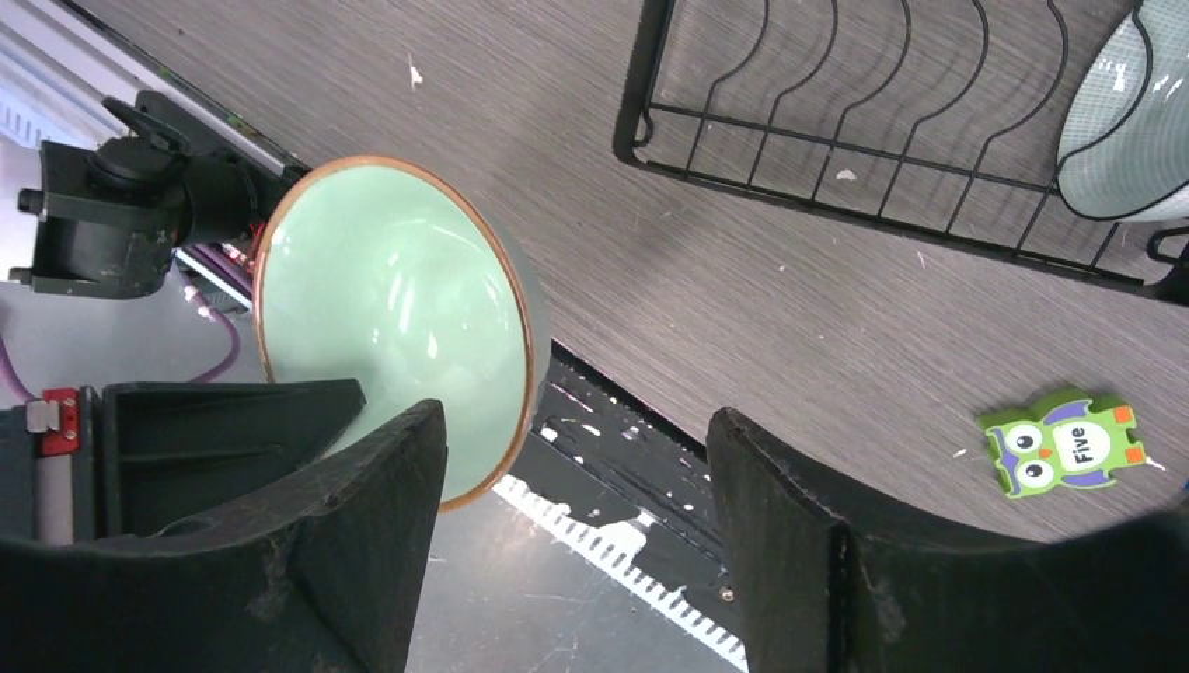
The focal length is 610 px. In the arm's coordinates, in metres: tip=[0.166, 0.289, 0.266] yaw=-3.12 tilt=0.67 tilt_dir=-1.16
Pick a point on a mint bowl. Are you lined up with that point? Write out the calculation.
Mint bowl: at (393, 307)
Spot straight below the gripper: (698, 273)
Error right in the picture ~ -0.096 m
Error up in the picture ~ 0.008 m (measured in the arm's xy plane; from this camera angle, the point appears below the landing spot)
Picture right, in the arm's axes = (cos(yaw), sin(yaw)) = (cos(-3.12), sin(-3.12)) = (-1.000, -0.022)
Picture up, in the arm's axes = (-sin(yaw), cos(yaw)) = (0.022, -1.000)
Move = error right * picture right + error up * picture up = -0.096 * (-1.000, -0.022) + 0.008 * (0.022, -1.000) = (0.096, -0.006) m
New position = tip + move = (0.166, 0.289) + (0.096, -0.006) = (0.262, 0.283) m
Length of the move = sqrt(0.096**2 + (-0.006)**2) = 0.096 m
Lined up (within 0.02 m)? 0.096 >= 0.02, so no
